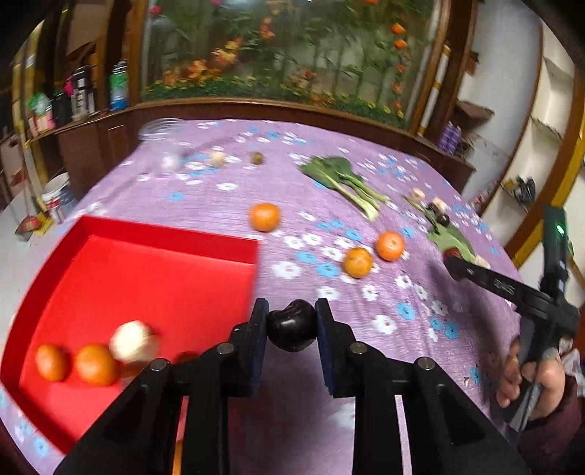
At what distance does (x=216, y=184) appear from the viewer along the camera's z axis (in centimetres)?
31.8

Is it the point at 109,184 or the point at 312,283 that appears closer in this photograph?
the point at 312,283

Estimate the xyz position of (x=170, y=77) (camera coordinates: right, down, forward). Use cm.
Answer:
(-69.1, -96.4, 87.2)

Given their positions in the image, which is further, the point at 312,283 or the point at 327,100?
the point at 327,100

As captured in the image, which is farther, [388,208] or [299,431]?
[388,208]

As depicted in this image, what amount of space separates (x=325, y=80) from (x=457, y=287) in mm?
1290

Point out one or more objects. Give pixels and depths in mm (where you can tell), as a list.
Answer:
- pale chunk (132, 339): 120 mm
- red tray (153, 277): 186 mm
- dark purple plum (292, 325): 105 mm
- small green fruit (256, 157): 377 mm
- clear cup (160, 145)

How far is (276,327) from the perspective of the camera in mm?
106

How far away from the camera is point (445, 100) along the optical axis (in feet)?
3.43

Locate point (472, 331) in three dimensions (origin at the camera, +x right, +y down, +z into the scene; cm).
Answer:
(22.6, 10.7, 19.8)

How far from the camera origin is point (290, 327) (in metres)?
0.10

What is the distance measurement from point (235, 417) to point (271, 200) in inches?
10.38

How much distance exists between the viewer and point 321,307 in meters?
0.11

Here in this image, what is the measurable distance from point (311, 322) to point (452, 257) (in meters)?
0.21

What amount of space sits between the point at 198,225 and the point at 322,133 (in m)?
0.48

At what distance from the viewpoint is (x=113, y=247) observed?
198 mm

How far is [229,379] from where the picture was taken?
67mm

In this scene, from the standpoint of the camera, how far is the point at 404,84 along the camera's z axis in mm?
1036
